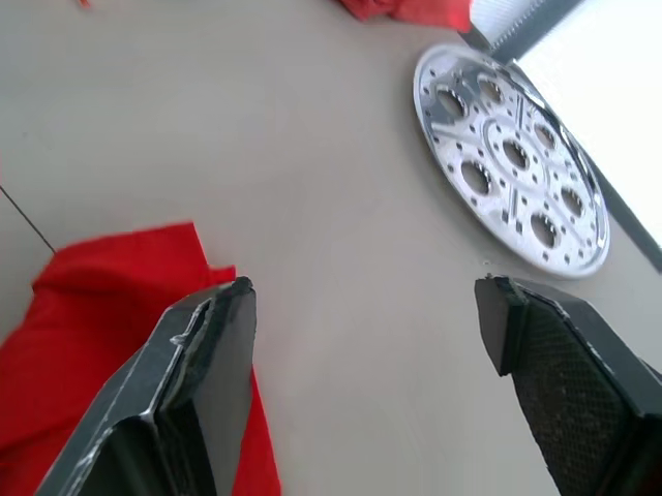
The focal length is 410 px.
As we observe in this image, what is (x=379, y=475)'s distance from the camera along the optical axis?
0.159 metres

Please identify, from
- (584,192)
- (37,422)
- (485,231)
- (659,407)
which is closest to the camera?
(659,407)

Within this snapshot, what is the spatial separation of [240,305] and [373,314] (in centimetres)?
11.9

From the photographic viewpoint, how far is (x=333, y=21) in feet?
0.961

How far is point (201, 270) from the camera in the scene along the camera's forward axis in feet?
0.489

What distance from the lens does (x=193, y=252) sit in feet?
0.493

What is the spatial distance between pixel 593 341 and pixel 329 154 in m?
0.182

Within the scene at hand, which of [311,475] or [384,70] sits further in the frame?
[384,70]

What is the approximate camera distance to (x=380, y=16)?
0.332 metres

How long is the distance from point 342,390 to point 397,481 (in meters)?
0.041

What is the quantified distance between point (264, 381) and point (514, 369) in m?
0.096

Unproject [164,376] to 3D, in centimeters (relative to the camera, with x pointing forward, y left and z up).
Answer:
(6.1, 2.5, -2.0)

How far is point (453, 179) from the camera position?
26.8 centimetres

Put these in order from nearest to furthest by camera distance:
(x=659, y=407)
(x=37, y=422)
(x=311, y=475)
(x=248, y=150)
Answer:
(x=659, y=407), (x=37, y=422), (x=311, y=475), (x=248, y=150)

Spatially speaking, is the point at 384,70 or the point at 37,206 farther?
the point at 384,70

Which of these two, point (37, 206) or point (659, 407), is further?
point (37, 206)

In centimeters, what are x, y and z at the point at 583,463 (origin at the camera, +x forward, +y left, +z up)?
(6.5, -4.1, -3.5)

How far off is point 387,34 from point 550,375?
32.0 centimetres

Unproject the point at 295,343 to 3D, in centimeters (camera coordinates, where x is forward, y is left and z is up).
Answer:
(16.7, 1.4, -4.0)

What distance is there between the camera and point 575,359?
0.065m

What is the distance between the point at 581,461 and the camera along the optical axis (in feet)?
0.214

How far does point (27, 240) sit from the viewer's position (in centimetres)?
13.5

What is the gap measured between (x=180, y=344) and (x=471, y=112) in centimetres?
31.8
